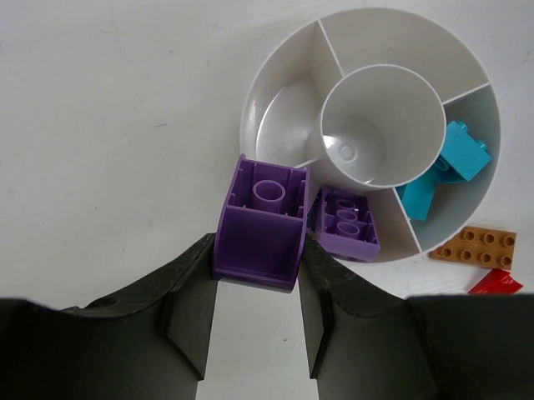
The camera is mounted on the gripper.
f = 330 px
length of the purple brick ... 5 cm.
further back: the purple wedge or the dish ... The dish.
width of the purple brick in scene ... 3 cm.
